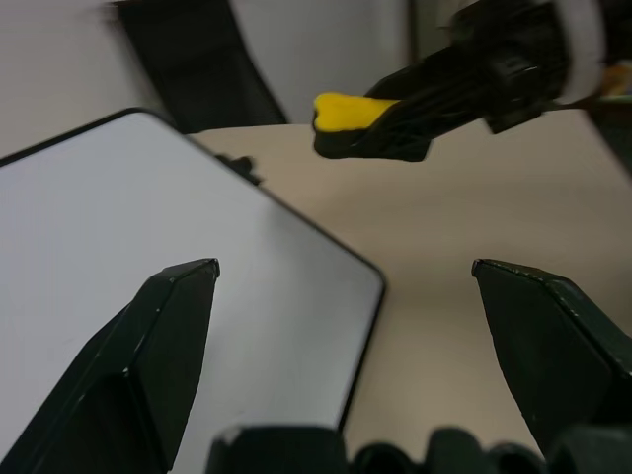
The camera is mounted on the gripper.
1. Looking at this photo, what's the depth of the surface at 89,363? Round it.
6 cm
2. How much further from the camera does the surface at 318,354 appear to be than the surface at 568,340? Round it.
13 cm
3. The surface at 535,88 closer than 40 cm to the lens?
Yes
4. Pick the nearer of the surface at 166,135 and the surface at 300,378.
The surface at 300,378
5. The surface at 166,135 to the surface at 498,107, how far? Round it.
19 cm
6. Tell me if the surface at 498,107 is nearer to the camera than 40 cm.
Yes
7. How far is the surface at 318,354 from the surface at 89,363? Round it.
15 cm
